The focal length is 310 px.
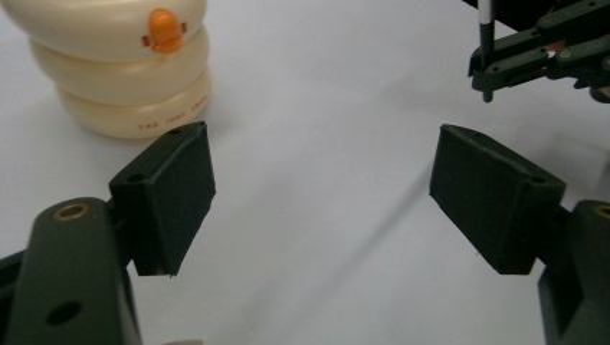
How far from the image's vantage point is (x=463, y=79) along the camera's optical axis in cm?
35.2

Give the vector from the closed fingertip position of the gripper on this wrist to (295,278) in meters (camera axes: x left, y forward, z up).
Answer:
(0.010, 0.083, -0.069)

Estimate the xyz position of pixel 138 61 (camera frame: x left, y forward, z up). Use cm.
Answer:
(9.2, 17.1, 6.2)

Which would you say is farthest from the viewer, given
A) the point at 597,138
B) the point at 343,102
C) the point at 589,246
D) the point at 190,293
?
the point at 597,138

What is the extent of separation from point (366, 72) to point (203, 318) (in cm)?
26.6

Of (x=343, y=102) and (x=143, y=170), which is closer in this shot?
(x=143, y=170)

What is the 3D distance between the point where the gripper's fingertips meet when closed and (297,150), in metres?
0.140

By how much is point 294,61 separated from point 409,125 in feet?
0.421

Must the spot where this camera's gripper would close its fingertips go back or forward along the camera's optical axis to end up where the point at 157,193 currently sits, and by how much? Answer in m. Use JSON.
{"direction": "back", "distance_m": 0.032}

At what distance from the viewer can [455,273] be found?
0.214m

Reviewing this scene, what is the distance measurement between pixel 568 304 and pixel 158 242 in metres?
0.093

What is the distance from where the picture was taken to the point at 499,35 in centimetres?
43.2

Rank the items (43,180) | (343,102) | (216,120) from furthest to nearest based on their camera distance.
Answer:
(343,102)
(216,120)
(43,180)

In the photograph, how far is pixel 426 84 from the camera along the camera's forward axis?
1.090 ft

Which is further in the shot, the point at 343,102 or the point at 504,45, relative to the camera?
the point at 343,102

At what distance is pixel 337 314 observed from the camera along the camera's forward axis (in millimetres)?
184

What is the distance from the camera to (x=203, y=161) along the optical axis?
0.101 metres

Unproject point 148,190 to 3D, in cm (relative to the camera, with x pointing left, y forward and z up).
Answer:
(3.7, 7.3, -0.4)

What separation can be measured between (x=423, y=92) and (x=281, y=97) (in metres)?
0.152

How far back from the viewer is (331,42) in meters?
0.340

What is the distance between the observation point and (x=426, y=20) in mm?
413

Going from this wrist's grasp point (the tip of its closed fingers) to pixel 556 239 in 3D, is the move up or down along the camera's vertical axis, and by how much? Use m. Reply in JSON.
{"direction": "down", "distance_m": 0.020}

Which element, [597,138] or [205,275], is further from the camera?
[597,138]

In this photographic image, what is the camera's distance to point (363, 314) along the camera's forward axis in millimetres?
187

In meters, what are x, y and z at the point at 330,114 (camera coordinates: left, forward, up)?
(-0.022, 0.277, 0.052)

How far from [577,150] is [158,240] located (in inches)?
15.78

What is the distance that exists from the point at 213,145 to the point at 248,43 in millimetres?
133
